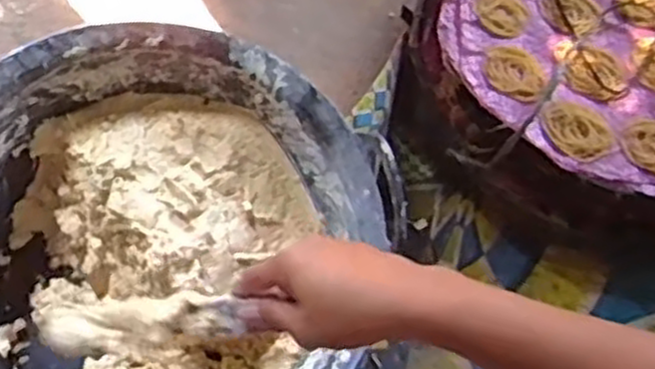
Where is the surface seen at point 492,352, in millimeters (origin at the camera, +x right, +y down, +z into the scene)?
(94, 96, 486)

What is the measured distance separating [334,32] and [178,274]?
1.277 ft

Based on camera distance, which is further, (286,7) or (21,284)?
(286,7)

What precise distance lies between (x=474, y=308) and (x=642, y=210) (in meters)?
0.452

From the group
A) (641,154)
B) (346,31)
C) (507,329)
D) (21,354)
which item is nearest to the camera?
(507,329)

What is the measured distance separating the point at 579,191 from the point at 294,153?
0.986 ft

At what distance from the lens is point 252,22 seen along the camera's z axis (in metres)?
0.970

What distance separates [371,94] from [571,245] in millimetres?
271

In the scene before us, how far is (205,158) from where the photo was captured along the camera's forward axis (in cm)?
77.0

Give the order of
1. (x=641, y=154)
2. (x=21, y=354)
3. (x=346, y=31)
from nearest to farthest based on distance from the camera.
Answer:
(x=21, y=354) < (x=641, y=154) < (x=346, y=31)

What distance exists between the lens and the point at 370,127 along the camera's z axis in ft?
2.723

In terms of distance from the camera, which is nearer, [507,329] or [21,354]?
[507,329]

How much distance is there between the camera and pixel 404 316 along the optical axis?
0.493 meters

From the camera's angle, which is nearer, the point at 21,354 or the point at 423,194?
the point at 21,354

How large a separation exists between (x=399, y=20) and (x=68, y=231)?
461 millimetres

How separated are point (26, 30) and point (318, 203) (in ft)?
1.390

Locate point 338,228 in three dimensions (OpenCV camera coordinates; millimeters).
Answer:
(9, 40, 746)

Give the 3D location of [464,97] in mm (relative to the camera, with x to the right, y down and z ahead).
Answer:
(146, -95, 879)

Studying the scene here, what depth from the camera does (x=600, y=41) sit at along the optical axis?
0.908 m

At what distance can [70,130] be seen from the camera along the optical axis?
2.535 ft

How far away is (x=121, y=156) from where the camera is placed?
2.493 feet

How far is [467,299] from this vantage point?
0.488 m

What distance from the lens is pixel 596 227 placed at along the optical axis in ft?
2.906
